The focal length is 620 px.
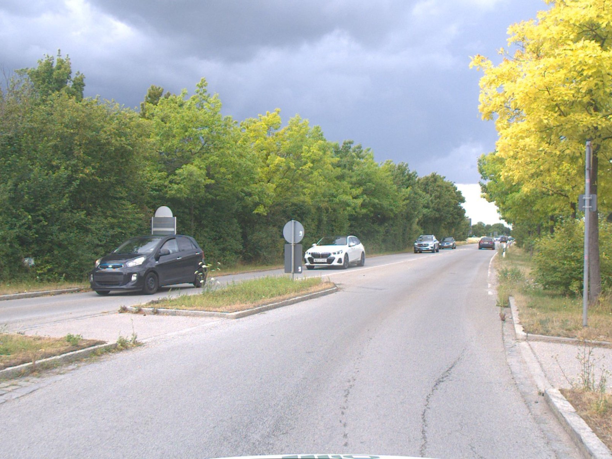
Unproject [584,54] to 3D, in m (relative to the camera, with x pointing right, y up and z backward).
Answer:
(4.25, 2.54, -9.46)

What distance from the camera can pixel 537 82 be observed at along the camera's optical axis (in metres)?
10.1

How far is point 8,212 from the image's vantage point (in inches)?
667

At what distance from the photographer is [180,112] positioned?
26890 mm

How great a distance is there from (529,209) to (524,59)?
2070cm

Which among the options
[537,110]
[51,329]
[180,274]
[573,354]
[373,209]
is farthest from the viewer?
[373,209]

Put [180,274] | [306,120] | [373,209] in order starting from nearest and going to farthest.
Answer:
1. [180,274]
2. [306,120]
3. [373,209]

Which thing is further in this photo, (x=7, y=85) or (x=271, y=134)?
(x=271, y=134)

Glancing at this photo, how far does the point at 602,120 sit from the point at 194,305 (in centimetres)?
746

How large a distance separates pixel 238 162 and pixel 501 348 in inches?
755

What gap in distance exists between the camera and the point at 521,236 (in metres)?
62.0

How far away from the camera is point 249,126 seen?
92.8 feet

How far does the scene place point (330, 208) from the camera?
1668 inches

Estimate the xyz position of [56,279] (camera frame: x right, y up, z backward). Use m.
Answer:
(-7.13, -1.37, -17.58)

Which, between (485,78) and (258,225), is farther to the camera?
(258,225)

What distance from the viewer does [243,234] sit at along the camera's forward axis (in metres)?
34.8

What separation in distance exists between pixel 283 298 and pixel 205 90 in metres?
16.1

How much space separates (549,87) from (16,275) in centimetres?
1392

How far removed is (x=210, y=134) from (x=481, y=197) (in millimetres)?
28104

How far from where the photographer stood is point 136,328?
340 inches

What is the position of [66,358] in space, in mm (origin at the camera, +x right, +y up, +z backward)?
(-2632, -1355, -6765)

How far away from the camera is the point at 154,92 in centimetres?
3013
